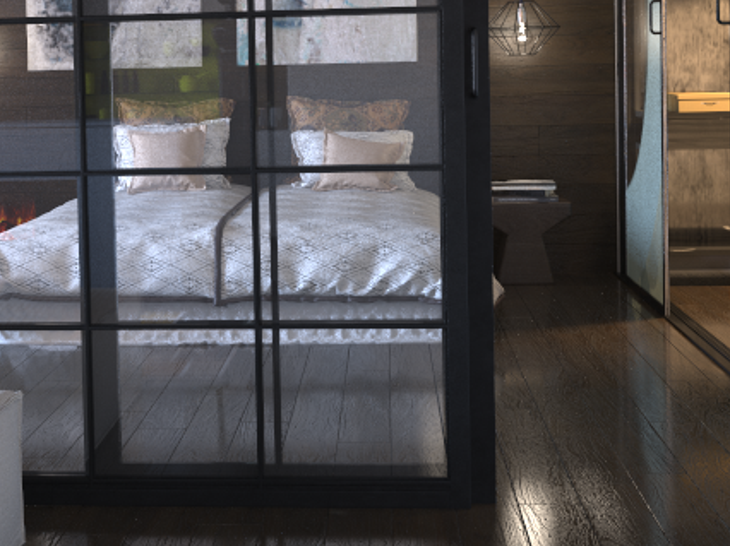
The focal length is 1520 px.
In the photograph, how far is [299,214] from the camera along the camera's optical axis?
364 centimetres

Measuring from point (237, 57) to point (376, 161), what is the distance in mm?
415

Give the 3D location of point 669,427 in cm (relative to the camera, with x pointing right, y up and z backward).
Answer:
(87, -44, -455)

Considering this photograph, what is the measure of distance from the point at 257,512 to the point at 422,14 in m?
1.25

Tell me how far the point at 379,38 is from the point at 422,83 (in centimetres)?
15

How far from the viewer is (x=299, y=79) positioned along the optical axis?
3600 millimetres

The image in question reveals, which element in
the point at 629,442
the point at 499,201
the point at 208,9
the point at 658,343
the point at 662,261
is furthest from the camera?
the point at 499,201

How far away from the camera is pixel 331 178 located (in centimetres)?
363

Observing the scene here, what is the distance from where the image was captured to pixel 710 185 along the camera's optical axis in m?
7.82

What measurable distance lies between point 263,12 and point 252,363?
0.85 meters

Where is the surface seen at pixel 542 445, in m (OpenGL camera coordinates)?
(0.48, -0.47, -4.33)

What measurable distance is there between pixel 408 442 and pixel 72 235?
3.11ft

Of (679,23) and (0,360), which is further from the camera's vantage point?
(679,23)

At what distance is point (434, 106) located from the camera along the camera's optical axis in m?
3.60

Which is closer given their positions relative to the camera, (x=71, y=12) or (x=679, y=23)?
(x=71, y=12)

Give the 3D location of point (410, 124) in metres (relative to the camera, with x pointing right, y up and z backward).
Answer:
(0.11, 0.35, -3.61)

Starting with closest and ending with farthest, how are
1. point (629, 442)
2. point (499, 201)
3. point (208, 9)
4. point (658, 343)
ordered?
point (208, 9)
point (629, 442)
point (658, 343)
point (499, 201)

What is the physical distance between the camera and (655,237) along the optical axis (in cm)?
669

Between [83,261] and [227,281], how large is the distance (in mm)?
355

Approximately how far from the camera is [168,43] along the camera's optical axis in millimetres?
3592

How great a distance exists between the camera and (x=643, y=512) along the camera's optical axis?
3.69 meters

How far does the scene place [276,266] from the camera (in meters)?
3.66
